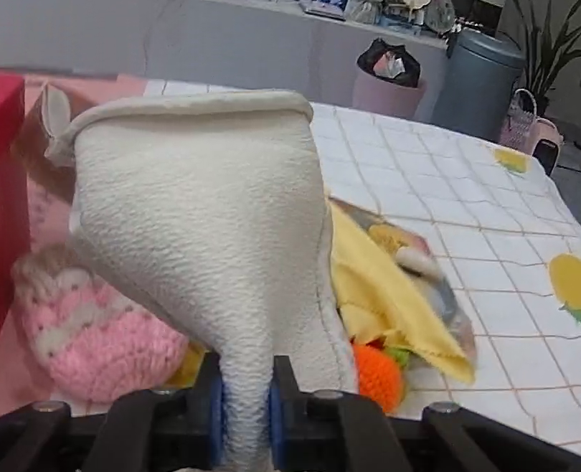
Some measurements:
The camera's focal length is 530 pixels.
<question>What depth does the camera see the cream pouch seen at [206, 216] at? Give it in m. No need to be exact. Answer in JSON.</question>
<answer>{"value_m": 0.14}</answer>
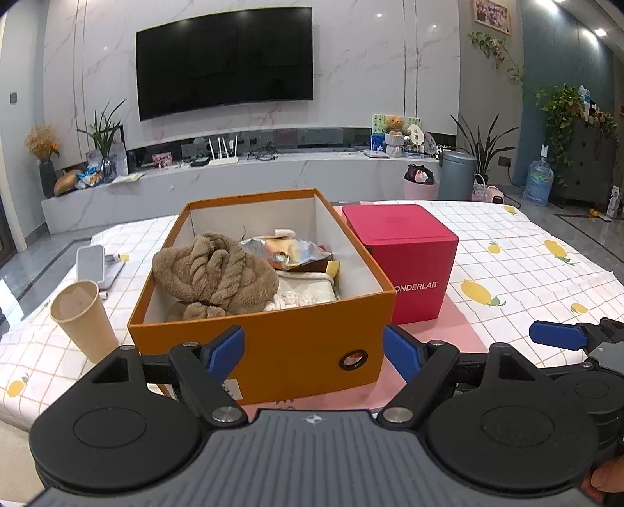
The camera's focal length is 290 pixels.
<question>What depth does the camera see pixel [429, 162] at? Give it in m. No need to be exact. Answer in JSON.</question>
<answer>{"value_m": 1.77}</answer>
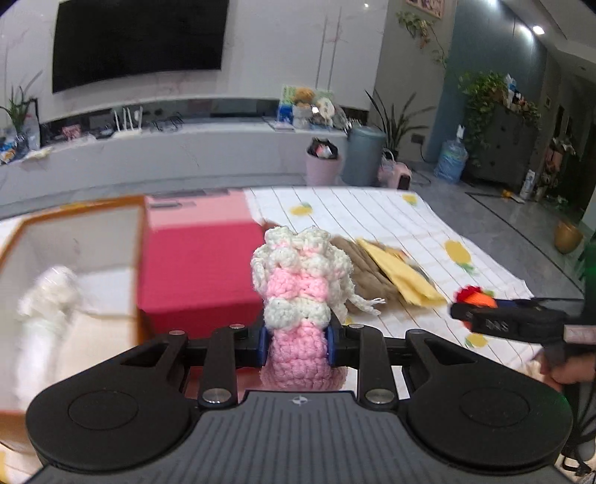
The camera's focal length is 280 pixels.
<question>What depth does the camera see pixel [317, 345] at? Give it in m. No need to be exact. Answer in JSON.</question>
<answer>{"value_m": 0.11}</answer>
